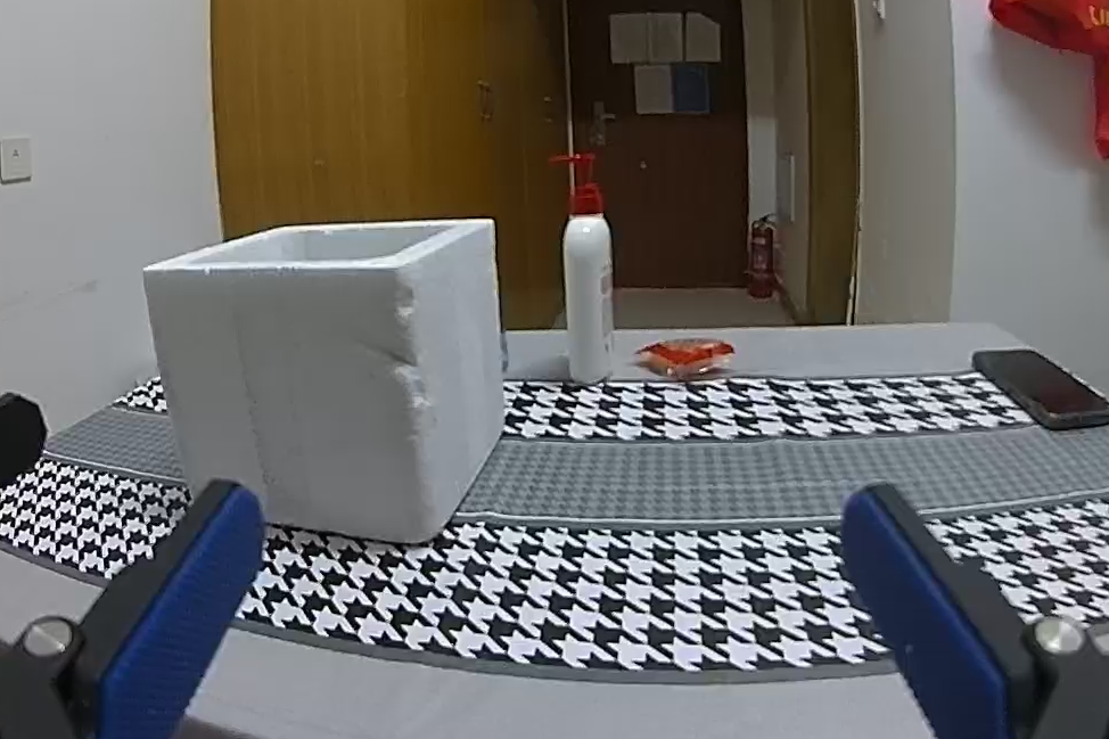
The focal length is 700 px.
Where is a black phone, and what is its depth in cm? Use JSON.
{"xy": [1026, 377], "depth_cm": 51.1}
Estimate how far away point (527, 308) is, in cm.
299.8
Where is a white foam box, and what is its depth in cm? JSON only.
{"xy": [330, 367], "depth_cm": 35.5}
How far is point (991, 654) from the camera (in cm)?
6.3
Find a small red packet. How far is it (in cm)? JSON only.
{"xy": [672, 356], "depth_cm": 62.7}
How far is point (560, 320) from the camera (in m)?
3.643
